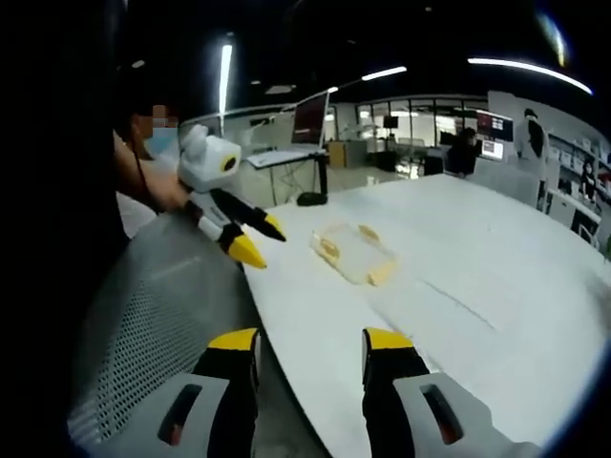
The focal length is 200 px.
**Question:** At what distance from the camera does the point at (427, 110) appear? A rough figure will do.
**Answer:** 4.0 m

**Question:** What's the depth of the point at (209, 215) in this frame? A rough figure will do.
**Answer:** 0.2 m

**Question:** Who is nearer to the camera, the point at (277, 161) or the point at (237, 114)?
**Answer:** the point at (277, 161)

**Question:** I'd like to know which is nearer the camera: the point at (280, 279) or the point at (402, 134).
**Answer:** the point at (280, 279)

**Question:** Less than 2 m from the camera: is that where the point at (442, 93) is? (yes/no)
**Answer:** no

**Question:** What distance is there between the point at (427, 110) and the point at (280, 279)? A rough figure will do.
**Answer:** 6.0 m

